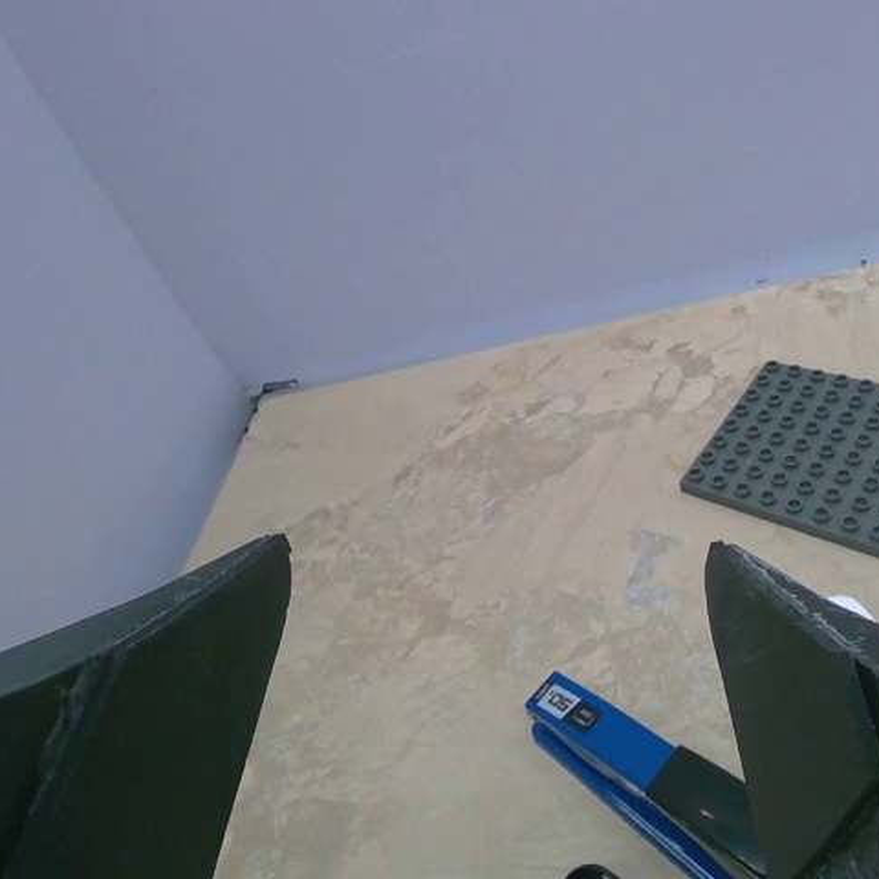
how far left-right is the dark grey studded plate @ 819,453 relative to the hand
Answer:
18.3 centimetres to the right
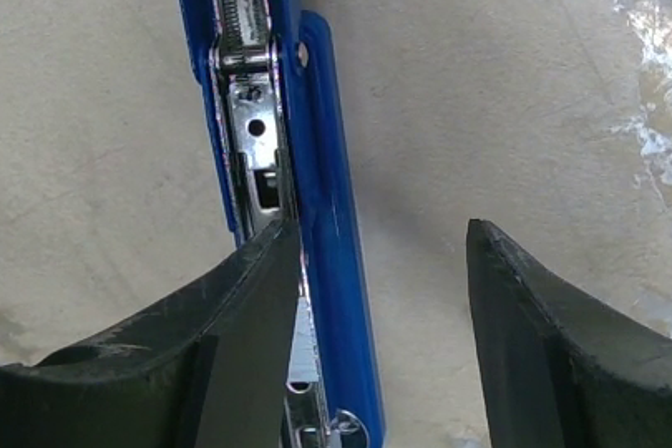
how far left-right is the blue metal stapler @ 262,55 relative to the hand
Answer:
2.7 centimetres to the left
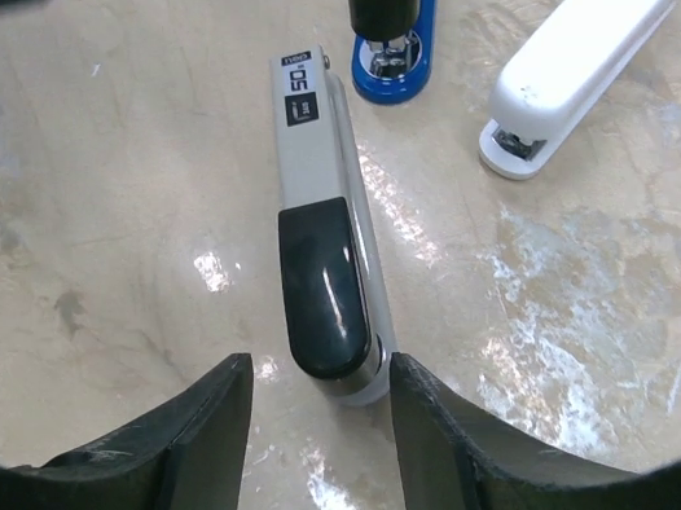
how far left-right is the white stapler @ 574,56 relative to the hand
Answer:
8.8 centimetres to the right
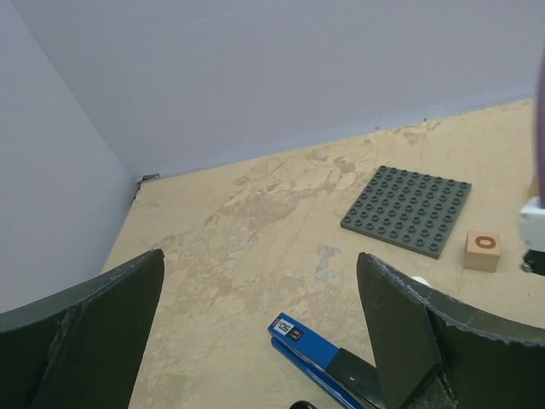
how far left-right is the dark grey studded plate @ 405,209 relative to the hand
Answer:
17.6 centimetres to the right
